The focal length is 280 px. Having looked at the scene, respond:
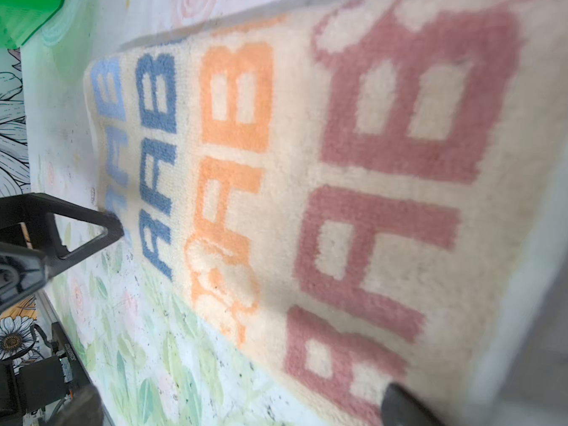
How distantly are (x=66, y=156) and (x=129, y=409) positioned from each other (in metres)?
0.29

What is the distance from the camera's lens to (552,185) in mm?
74

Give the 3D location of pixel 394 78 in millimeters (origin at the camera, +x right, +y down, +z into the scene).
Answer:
(29, -34, 86)

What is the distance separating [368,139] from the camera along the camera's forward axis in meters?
0.09

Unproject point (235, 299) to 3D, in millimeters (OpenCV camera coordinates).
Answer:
(-25, 41, 136)

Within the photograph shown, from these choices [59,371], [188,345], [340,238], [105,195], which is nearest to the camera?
[340,238]

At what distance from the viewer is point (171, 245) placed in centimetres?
16.4

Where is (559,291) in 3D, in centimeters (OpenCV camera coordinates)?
(6.4, 1.8, 7.7)

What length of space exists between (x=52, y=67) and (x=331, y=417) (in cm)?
45.9

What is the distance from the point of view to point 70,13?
0.918 feet

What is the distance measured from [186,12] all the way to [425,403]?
7.66 inches

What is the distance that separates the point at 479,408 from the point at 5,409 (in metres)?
0.47

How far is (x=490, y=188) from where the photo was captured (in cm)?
8.0

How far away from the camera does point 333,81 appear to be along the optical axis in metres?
0.10

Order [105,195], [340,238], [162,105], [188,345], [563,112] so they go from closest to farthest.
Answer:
[563,112], [340,238], [162,105], [188,345], [105,195]

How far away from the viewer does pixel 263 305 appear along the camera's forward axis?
4.90 inches

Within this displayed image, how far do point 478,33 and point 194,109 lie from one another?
0.10m

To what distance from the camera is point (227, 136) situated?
0.397 ft

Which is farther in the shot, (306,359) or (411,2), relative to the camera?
(306,359)

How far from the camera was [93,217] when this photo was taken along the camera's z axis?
0.678ft

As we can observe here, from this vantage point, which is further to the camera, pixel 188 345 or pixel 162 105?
pixel 188 345

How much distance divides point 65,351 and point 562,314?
21.29 inches

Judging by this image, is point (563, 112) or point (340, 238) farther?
point (340, 238)
